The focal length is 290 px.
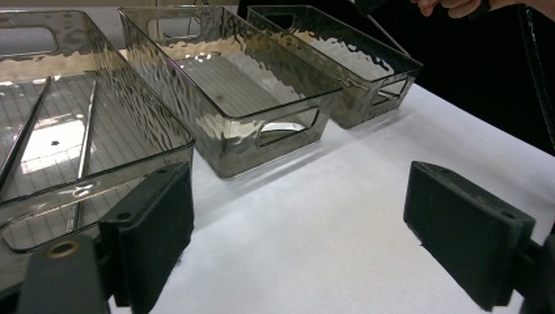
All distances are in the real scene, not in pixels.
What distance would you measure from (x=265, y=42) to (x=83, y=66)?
0.235m

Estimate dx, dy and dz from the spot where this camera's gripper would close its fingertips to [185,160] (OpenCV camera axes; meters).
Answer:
(-0.076, -0.005, 0.091)

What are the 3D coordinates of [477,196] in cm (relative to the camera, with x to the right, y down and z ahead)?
(5.2, 1.0, 7.3)

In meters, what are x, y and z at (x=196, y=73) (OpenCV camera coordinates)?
(-0.119, -0.123, 0.418)

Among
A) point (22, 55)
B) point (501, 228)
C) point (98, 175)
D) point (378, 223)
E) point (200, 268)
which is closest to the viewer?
point (501, 228)

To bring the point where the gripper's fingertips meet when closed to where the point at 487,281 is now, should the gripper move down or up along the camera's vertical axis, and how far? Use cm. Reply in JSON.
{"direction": "down", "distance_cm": 2.3}

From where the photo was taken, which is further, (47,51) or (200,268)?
(47,51)

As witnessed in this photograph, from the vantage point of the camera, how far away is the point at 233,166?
0.914ft

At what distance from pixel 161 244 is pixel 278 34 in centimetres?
41.2

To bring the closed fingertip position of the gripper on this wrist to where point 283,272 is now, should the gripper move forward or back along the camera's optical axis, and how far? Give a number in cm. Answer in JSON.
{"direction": "forward", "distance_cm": 11.2}

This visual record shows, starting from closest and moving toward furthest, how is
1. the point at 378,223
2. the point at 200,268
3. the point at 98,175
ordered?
the point at 98,175 < the point at 200,268 < the point at 378,223

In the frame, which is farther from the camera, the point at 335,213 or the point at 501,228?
the point at 335,213

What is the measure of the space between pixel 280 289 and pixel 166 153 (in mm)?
131

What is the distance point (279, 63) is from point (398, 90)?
18.6cm

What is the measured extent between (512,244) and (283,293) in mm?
179

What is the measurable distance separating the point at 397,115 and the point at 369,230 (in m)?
0.252

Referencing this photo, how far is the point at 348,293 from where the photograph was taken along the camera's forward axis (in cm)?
22.4

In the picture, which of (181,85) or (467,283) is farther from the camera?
(181,85)

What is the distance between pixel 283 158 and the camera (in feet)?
1.063

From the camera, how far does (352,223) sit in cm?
27.7

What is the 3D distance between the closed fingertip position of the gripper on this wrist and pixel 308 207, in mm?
173

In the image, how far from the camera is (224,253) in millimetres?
228

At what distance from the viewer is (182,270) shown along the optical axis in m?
0.211

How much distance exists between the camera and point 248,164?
11.39 inches

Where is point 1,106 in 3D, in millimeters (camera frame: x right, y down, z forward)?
(-283, -52, 290)

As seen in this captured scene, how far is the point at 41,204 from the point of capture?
0.153m

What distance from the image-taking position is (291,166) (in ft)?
1.043
